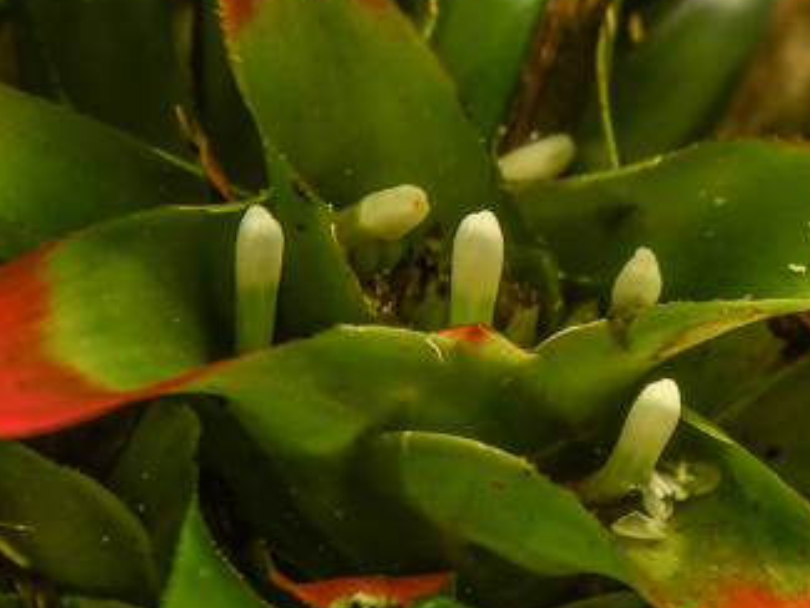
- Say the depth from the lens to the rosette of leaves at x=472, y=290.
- 36.0 cm.
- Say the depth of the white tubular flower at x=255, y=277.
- 34.6 cm.
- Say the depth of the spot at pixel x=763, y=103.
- 49.1 cm.
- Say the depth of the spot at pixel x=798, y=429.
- 41.1 cm.
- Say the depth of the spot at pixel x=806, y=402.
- 41.4 cm.
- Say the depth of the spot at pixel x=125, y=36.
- 42.3 cm.
